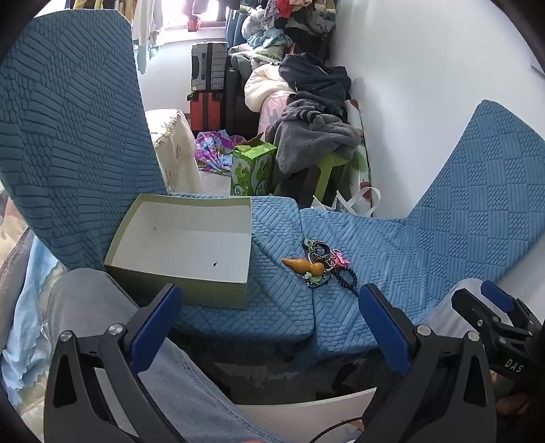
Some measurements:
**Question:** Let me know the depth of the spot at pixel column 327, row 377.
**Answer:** ~0.608 meters

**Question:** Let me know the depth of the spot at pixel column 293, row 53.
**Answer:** ~1.026 meters

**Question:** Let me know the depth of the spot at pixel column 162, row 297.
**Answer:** ~0.090 meters

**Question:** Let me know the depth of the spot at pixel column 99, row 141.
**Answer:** ~0.235 meters

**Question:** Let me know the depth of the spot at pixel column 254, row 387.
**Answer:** ~0.570 meters

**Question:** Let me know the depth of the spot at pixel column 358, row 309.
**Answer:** ~0.368 meters

